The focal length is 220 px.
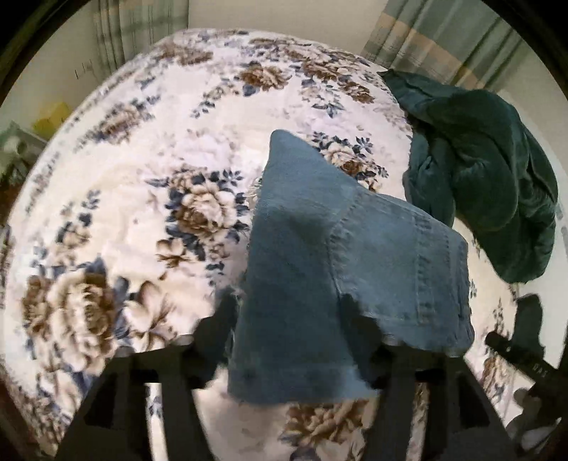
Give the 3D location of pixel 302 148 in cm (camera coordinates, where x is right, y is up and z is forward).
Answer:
(1.7, 9.3, 21.1)

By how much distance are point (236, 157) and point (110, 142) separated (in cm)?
32.3

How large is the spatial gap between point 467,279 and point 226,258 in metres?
0.36

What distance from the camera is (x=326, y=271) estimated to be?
0.558 ft

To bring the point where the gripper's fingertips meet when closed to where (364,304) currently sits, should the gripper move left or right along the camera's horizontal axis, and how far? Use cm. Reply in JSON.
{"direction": "right", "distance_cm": 6.6}

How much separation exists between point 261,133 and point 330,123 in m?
0.19

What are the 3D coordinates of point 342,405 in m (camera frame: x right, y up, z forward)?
(0.091, -0.266, 0.266)

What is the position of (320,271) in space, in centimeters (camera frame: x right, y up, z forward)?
(2.7, -2.5, 16.7)

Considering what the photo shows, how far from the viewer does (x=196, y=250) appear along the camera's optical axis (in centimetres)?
30.7

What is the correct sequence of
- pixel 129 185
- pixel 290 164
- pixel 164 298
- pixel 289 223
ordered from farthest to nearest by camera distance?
pixel 129 185 > pixel 164 298 > pixel 290 164 > pixel 289 223

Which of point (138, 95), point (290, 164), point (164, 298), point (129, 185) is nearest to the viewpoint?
point (290, 164)

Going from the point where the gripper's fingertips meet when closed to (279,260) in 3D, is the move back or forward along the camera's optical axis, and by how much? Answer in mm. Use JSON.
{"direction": "forward", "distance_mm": 29}

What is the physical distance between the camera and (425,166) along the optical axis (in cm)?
46.4

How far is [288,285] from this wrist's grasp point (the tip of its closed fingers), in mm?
23

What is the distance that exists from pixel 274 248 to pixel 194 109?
453 mm

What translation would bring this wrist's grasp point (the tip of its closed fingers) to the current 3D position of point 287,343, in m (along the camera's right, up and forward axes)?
(0.001, -0.035, 0.004)

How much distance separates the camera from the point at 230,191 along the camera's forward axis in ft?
1.17

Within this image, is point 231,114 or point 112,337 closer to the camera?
point 112,337

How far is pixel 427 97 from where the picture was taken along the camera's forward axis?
0.50 meters

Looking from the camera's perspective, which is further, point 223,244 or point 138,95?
point 138,95

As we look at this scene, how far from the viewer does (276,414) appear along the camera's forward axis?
24.1cm

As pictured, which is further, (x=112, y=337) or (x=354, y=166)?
(x=354, y=166)

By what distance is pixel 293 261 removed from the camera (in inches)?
6.38

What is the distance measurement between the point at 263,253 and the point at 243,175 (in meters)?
0.26

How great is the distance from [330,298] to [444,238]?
201mm

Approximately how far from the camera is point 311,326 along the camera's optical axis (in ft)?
0.48

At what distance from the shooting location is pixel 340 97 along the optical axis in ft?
1.80
